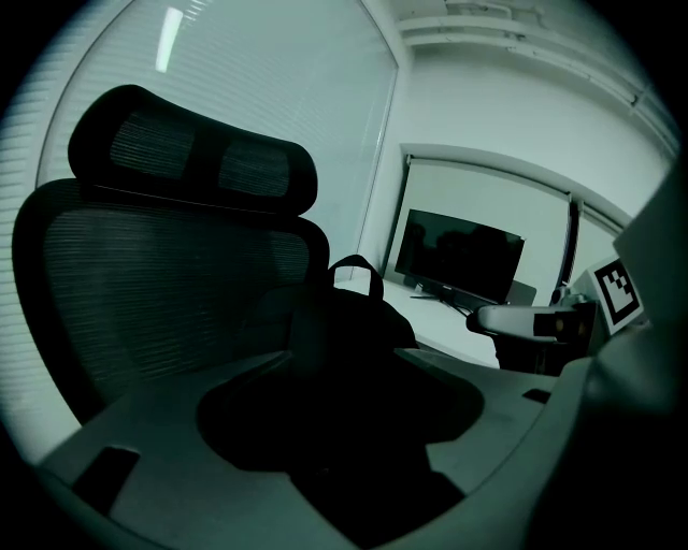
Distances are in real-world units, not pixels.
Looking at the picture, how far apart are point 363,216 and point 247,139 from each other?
0.780 meters

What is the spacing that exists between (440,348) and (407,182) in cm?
124.3

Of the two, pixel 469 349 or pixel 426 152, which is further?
pixel 426 152

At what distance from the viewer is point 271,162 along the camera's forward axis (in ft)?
0.744

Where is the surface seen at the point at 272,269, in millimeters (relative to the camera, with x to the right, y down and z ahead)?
(-131, -8, 287)

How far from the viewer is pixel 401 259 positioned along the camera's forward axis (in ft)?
3.089

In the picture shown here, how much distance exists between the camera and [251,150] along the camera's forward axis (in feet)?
0.677

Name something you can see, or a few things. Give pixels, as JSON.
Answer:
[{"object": "black bag", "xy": [360, 317]}]

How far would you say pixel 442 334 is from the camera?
1.661ft

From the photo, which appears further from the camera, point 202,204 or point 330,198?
point 330,198

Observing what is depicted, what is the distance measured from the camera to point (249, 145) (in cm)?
20.6

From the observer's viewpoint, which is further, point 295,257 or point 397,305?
point 397,305

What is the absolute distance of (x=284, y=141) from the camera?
0.801 feet

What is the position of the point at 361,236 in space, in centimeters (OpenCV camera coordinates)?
(10.9, -22.1, 96.1)

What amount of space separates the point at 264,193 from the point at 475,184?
1.395m

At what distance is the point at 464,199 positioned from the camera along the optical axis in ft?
3.183

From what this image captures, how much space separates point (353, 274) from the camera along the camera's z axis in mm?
1002

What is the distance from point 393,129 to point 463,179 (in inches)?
24.80
